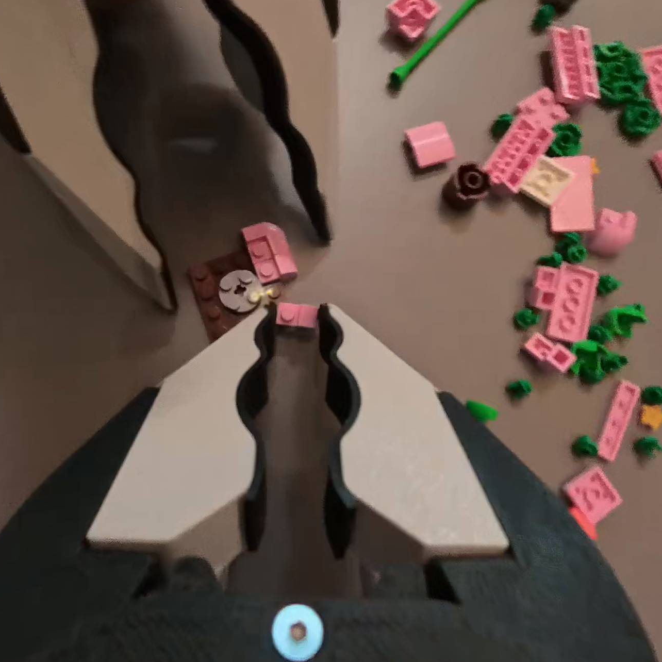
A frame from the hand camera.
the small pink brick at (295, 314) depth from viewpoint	159 mm.
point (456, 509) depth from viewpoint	69 mm.
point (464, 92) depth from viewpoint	189 mm.
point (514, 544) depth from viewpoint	65 mm.
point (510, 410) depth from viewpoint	171 mm.
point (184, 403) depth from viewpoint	87 mm.
